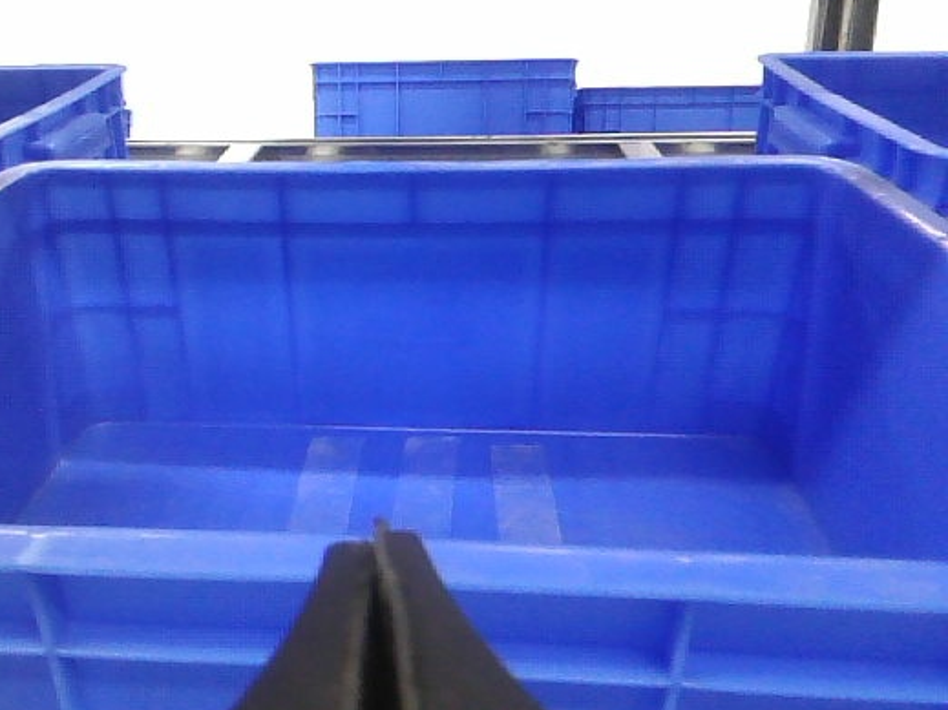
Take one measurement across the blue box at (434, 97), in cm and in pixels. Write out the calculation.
Physical span ≈ 42.1 cm
Opposite edges: (315, 99), (574, 96)
Apparent span = √((574 − 315)² + (99 − 96)²) = 259 px
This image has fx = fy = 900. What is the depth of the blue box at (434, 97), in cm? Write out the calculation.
Depth = focal length × physical span ÷ apparent span = 900 × 42.1 ÷ 259 = 146.3 cm
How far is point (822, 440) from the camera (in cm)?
44.0
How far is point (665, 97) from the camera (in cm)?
174.8
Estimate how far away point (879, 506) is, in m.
0.382
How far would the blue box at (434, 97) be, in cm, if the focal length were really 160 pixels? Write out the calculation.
Depth = focal length × physical span ÷ apparent span = 160 × 42.1 ÷ 259 = 26.0 cm
